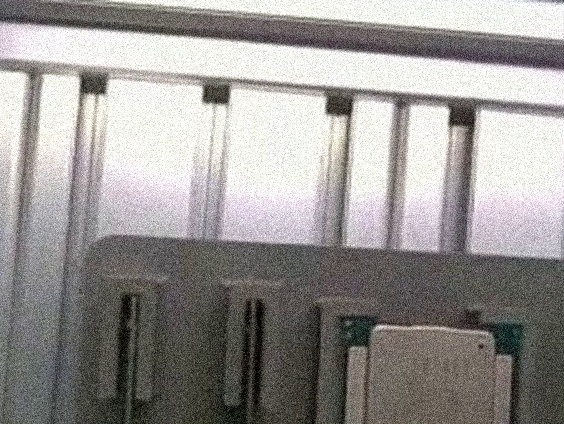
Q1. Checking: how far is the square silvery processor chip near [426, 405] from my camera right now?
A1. It's roughly 257 mm from the lens.

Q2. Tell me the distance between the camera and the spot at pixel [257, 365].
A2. I'd estimate 247 mm.

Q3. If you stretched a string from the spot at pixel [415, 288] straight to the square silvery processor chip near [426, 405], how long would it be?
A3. About 38 mm.

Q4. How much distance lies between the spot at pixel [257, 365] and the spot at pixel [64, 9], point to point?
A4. ~135 mm

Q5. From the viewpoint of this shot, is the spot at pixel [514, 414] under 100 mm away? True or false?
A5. False.

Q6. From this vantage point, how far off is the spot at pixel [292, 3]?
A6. 294 mm or so.

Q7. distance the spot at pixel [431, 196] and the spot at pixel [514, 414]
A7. It's about 74 mm.

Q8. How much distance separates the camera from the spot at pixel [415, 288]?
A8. Maybe 277 mm.

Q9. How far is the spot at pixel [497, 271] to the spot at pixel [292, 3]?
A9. Close to 108 mm.

